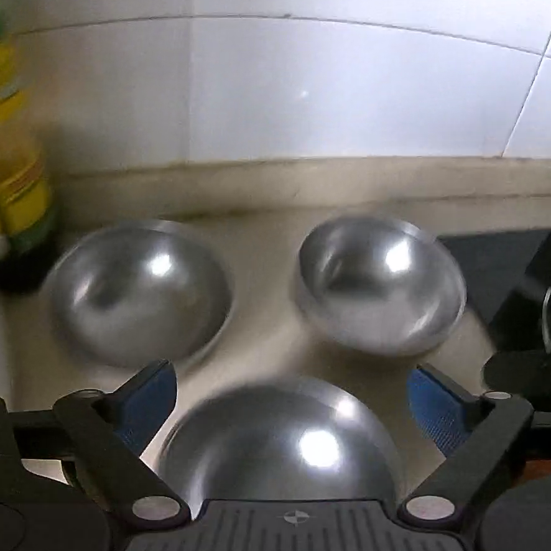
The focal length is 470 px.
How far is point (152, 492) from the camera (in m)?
0.064
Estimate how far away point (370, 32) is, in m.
0.312
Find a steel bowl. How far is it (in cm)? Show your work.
Location: (378, 283)
Edge pixels: (296, 276), (465, 296)
Apparent span = √((465 − 296)² + (296 − 276)²) = 170 px
Actual span ≈ 10.9 cm
Distance = focal length × actual span ÷ apparent span = 470 × 10.9 ÷ 170 = 30.1 cm
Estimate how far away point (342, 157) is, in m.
0.392
